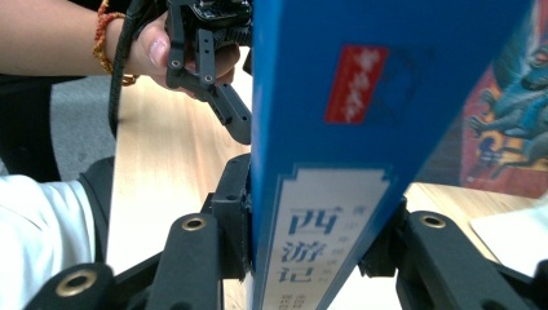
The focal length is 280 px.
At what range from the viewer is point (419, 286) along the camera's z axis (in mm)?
70

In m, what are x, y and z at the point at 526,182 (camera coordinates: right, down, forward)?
(0.298, 0.032, 0.327)

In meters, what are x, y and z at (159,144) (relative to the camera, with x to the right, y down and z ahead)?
(-0.135, -0.014, 0.334)

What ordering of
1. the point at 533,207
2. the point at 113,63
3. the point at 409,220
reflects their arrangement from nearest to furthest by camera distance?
the point at 409,220 → the point at 113,63 → the point at 533,207

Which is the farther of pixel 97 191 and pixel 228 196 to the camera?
pixel 97 191

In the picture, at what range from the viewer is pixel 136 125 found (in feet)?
1.152

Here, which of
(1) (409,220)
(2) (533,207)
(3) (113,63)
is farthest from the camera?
(2) (533,207)

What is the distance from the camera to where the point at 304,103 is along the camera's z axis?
42 millimetres

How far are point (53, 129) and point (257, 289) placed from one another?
4.858 feet

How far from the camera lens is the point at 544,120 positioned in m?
0.282

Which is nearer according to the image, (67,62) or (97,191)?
(67,62)

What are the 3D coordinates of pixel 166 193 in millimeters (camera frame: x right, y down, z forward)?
(-109, 38, 286)

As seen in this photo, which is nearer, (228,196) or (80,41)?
(228,196)

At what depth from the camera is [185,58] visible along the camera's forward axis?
0.204 meters

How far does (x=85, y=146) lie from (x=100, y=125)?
133mm

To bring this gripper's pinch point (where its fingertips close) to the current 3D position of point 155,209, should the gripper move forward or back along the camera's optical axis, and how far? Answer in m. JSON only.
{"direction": "forward", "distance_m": 0.158}

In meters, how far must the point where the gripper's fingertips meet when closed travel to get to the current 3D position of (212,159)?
0.228

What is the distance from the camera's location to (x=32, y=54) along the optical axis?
0.970 ft

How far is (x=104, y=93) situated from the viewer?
4.653 ft

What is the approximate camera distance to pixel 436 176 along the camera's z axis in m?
0.327

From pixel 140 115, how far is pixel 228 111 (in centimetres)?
23.4

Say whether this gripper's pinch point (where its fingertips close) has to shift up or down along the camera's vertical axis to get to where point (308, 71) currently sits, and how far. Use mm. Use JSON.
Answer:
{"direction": "up", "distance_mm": 20}

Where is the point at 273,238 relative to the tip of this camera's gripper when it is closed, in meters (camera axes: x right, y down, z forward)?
(-0.009, 0.011, -0.046)

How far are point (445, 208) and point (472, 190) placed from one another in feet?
0.183

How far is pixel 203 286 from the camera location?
5.2 centimetres

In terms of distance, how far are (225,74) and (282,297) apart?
8.19 inches

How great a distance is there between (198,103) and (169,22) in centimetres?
20.0
